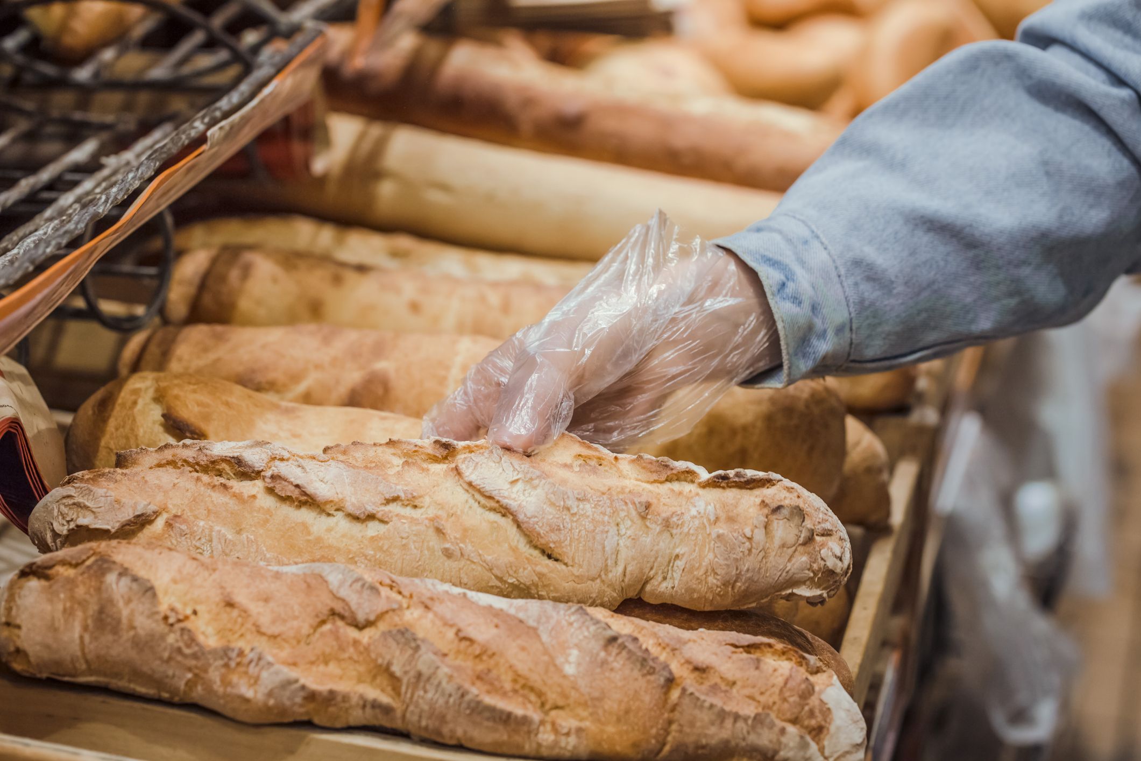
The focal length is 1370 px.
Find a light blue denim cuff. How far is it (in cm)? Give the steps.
Position in the image: (798, 296)
Opposite edges: (772, 216), (818, 375)
Apparent size = √((818 - 772)² + (375 - 216)²) = 166 px
Real size ≈ 8.9 cm
Distance = focal length × real size / apparent size = 1370 × 8.9 / 166 = 73.5 cm
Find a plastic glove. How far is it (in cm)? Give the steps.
Position in the image: (622, 352)
Opposite edges: (427, 434), (759, 287)
Apparent size = √((759 - 427)² + (434 - 287)²) = 363 px
Real size ≈ 18.9 cm
Distance = focal length × real size / apparent size = 1370 × 18.9 / 363 = 71.3 cm
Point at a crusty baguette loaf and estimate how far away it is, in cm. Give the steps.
Position in the image: (474, 520)
Opposite edges: (51, 492), (850, 549)
Apparent size = √((850 - 51)² + (549 - 492)²) = 801 px
Real size ≈ 35.1 cm
Distance = focal length × real size / apparent size = 1370 × 35.1 / 801 = 60.0 cm
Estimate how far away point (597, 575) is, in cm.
59.4
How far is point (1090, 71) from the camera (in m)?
0.768
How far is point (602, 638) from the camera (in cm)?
56.6
